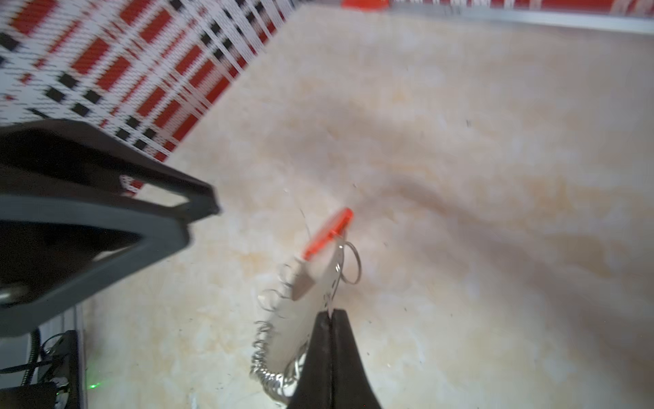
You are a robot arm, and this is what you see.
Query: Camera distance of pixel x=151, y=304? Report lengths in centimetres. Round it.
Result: 34 centimetres
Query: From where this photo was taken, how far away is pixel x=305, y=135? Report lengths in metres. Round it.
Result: 0.35 metres
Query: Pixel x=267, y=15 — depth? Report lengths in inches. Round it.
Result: 22 inches
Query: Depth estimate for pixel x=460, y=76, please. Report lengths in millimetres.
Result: 278 millimetres
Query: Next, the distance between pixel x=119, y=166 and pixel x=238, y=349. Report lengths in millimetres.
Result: 225 millimetres
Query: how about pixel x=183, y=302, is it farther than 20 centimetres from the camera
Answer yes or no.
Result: Yes
